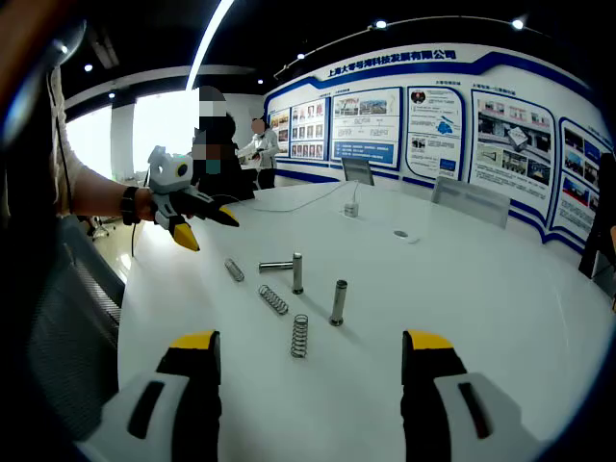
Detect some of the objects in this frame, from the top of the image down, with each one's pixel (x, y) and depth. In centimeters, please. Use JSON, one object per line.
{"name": "white poster board", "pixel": [435, 118], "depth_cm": 153.7}
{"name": "white poster board", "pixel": [309, 120], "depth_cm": 305.9}
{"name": "white poster board", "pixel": [278, 120], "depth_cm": 377.8}
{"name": "white poster board", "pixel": [366, 124], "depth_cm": 226.0}
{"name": "grey mesh chair", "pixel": [354, 169], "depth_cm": 209.5}
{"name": "grey mesh chair", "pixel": [478, 202], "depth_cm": 71.0}
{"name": "metal spring", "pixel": [229, 264], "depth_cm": 31.3}
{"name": "metal pin", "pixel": [263, 267], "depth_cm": 31.7}
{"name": "metal pin", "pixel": [297, 288], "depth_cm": 26.8}
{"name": "metal spring", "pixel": [273, 299], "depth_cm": 24.5}
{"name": "metal pin", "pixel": [336, 319], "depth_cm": 21.7}
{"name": "metal spring", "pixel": [298, 349], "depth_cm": 17.9}

